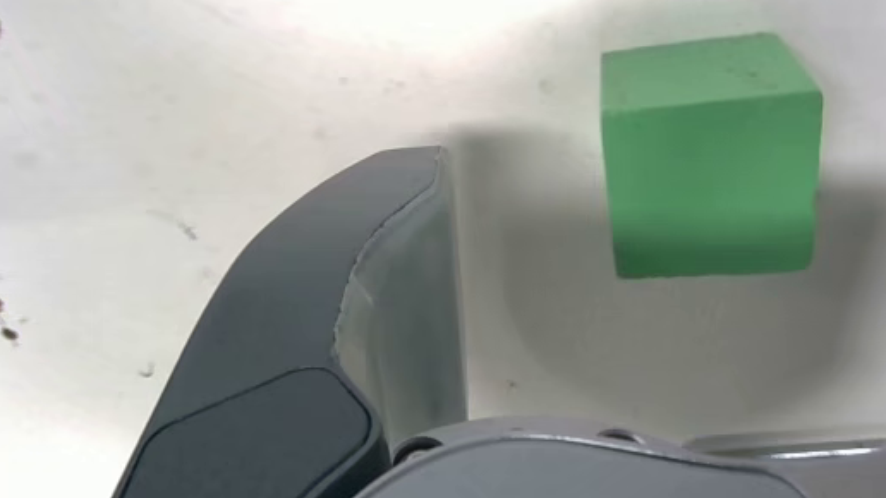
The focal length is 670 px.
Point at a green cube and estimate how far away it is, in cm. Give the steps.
Location: (710, 121)
Opposite edges: (605, 159), (818, 151)
Size in the image = √((818 - 605)² + (159 - 151)²) = 213 px
True size ≈ 3.8 cm
Distance from the camera = focal length · true size / size in the image = 670 · 3.8 / 213 = 12.0 cm
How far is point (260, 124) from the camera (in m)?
0.192
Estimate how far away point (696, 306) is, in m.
0.193
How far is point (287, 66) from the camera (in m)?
0.181
